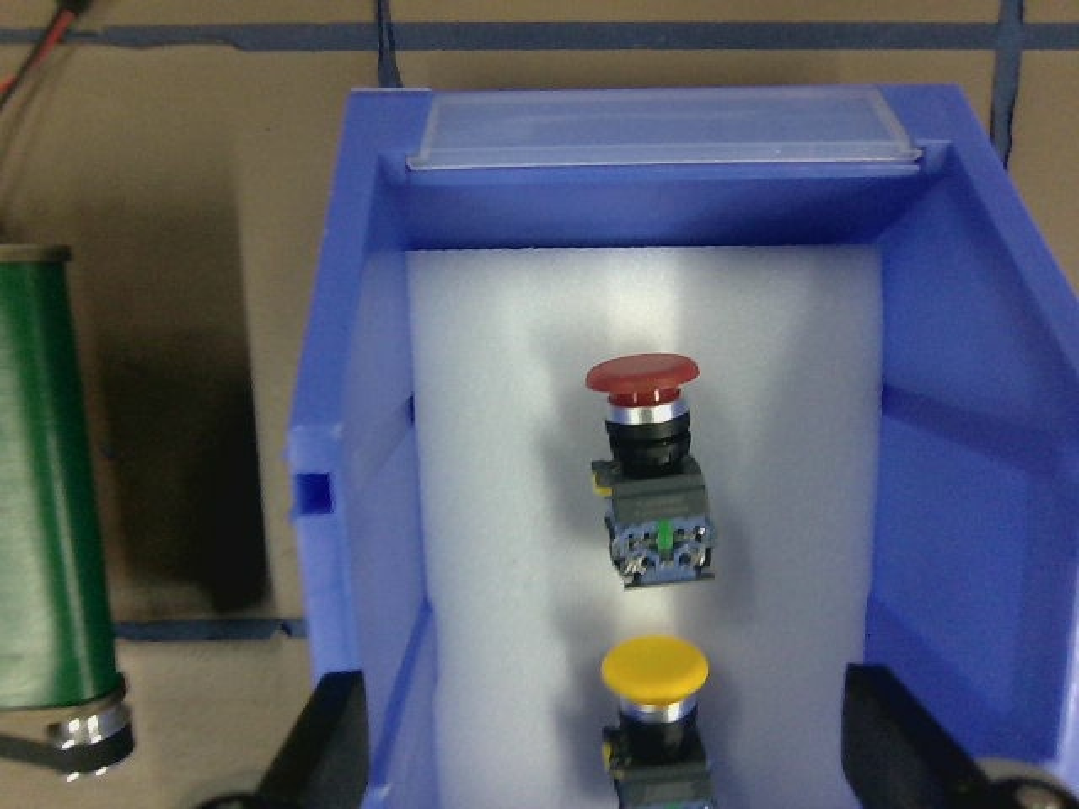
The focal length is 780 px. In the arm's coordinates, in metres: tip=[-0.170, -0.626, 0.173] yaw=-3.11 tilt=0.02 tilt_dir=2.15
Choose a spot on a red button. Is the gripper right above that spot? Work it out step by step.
Red button: pixel (638, 380)
Spot straight below the gripper: (571, 517)
Offset right in the picture ≈ 0.022 m
Offset up in the picture ≈ 0.055 m
Picture right, in the arm's axes = (cos(yaw), sin(yaw)) = (cos(-3.11), sin(-3.11)) = (-1.000, -0.032)
Picture up, in the arm's axes = (-sin(yaw), cos(yaw)) = (0.032, -1.000)
Move = offset right × picture right + offset up × picture up = 0.022 × (-1.000, -0.032) + 0.055 × (0.032, -1.000) = (-0.020, -0.056) m
Target = tip + move = (-0.170, -0.626) + (-0.020, -0.056) = (-0.190, -0.682) m
Distance to move = √((-0.020)² + (-0.056)²) = 0.059 m
Lined up (within 0.02 m)? 0.059 ≥ 0.02, so no
